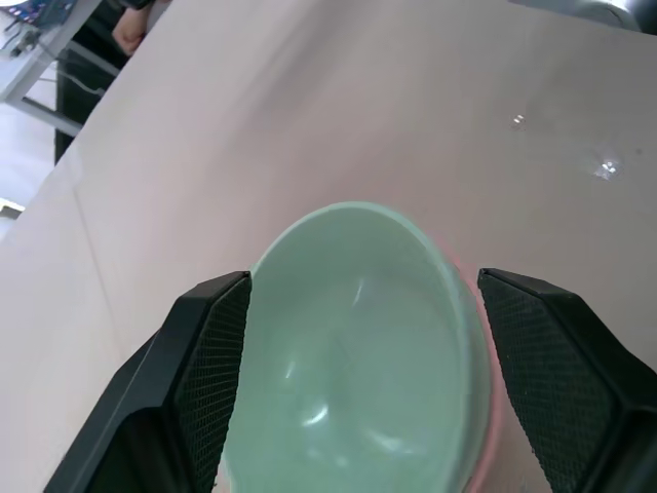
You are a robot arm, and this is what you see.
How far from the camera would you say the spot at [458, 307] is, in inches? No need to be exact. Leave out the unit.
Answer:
6
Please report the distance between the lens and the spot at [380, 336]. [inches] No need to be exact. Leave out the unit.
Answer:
7
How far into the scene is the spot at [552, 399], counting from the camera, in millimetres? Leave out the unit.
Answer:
70
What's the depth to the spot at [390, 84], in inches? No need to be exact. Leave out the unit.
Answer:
11
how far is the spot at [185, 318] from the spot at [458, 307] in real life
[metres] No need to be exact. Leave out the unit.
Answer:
0.10
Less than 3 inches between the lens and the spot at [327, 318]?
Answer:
nope
